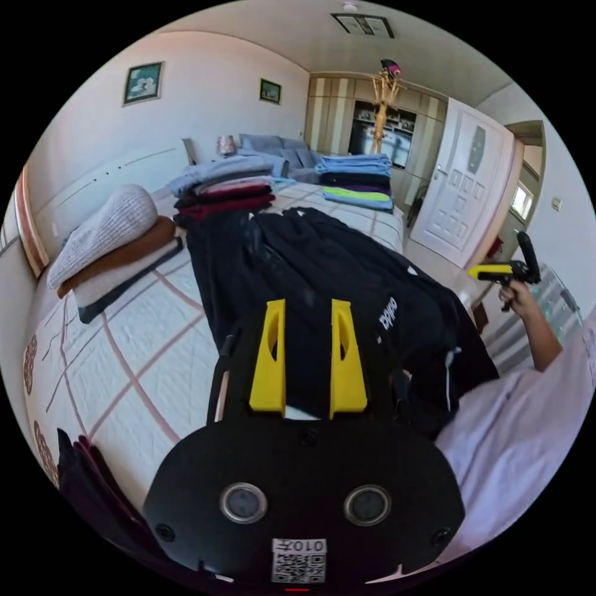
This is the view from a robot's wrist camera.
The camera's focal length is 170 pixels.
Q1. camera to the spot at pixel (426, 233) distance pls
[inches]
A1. I'd estimate 93.3 inches.

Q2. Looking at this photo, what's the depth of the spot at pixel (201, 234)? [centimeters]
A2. Roughly 54.6 centimeters.

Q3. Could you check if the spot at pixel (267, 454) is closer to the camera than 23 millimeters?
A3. no

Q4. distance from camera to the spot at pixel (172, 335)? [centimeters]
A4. About 33.4 centimeters.

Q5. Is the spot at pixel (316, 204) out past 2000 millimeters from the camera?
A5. no

